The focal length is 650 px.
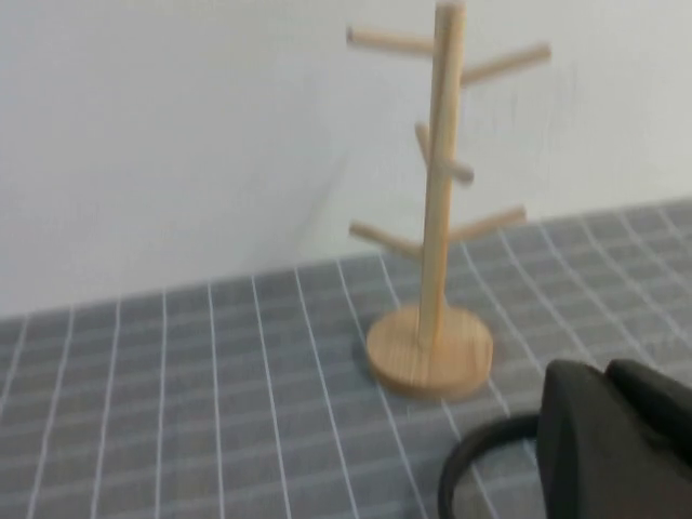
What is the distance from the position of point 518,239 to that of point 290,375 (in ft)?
0.92

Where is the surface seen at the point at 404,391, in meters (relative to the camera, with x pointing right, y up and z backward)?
(0.051, -0.095, -0.504)

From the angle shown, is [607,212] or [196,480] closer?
[196,480]

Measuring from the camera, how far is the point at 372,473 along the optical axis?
0.45 metres

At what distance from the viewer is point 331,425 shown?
19.16 inches

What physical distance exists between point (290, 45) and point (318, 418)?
296 millimetres

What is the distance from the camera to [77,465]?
1.540 feet

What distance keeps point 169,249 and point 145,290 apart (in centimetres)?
4.8

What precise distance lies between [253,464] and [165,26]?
0.33 m

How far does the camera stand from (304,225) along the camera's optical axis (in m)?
0.64

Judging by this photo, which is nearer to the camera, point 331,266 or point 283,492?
point 283,492

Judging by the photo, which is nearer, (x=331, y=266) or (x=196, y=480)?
(x=196, y=480)

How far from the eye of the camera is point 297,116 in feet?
1.88

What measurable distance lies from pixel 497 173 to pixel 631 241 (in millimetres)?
145

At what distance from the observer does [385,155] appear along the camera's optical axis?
609 mm

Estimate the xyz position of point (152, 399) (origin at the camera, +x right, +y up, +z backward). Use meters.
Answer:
(-0.148, -0.104, -0.522)

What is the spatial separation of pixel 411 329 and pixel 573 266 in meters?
0.18

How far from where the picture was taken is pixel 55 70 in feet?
1.65

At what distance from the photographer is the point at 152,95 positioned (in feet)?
1.75

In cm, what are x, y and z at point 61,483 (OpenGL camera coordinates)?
(-19.2, -14.9, -45.7)

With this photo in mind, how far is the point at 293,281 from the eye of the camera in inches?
25.04
